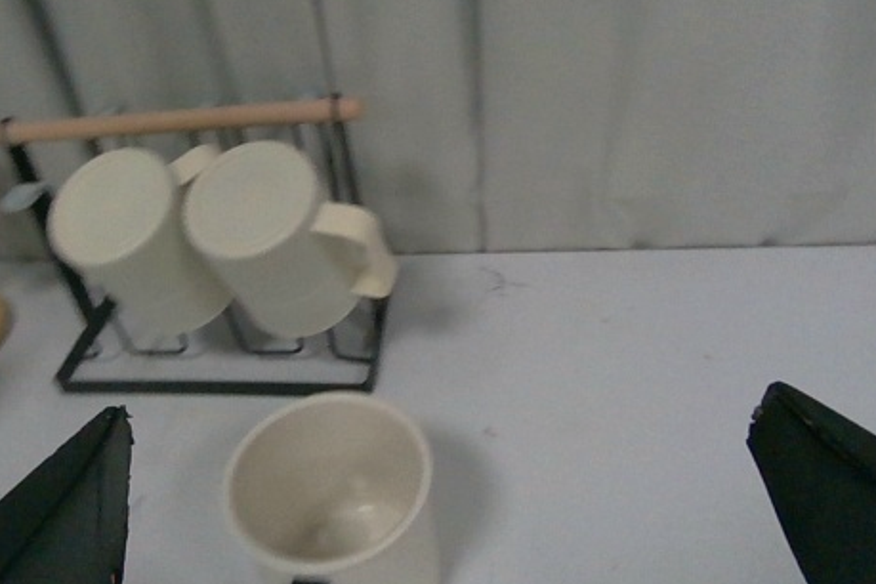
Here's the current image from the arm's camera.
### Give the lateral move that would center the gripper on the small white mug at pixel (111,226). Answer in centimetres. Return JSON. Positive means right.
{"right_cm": -13.7}

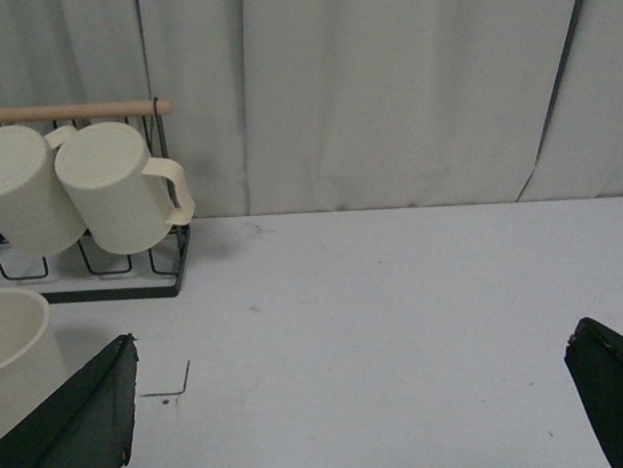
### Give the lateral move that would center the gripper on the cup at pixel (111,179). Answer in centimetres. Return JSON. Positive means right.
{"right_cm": -15.0}

